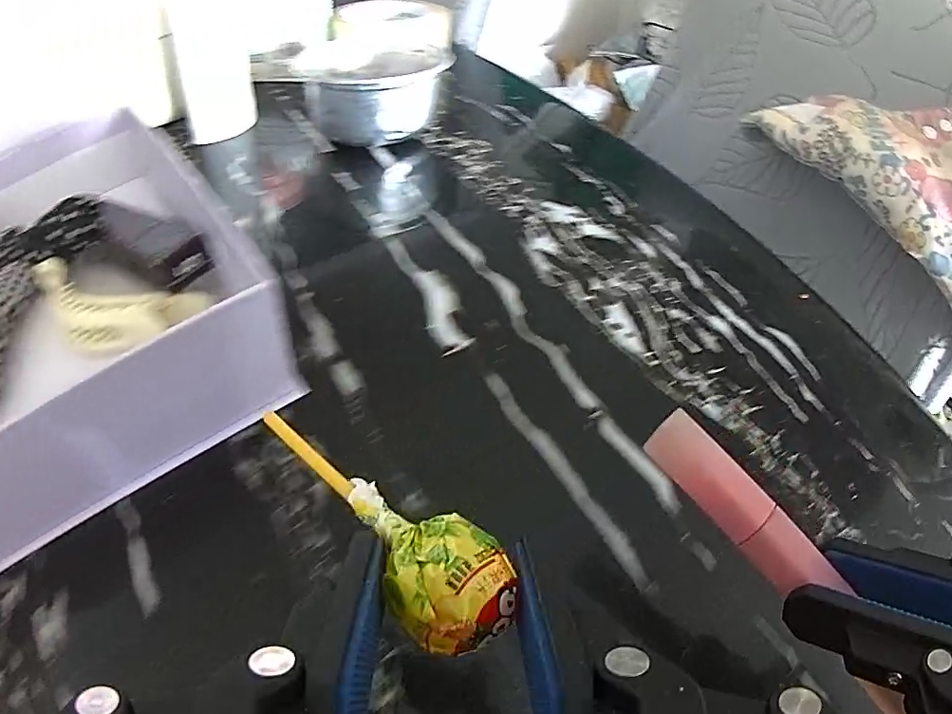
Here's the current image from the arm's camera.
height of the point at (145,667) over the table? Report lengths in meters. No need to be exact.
0.00 m
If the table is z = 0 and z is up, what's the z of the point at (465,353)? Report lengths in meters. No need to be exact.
0.00 m
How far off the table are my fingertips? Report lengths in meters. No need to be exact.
0.05 m
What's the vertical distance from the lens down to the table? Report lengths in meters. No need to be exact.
0.18 m
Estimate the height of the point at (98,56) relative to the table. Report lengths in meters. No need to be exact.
0.09 m
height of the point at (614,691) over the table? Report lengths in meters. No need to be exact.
0.10 m
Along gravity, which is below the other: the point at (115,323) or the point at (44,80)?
the point at (115,323)
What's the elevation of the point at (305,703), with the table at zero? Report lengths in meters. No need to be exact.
0.09 m
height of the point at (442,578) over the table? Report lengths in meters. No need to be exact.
0.08 m
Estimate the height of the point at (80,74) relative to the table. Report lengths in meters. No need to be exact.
0.08 m
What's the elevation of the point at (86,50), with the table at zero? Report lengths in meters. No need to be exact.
0.09 m
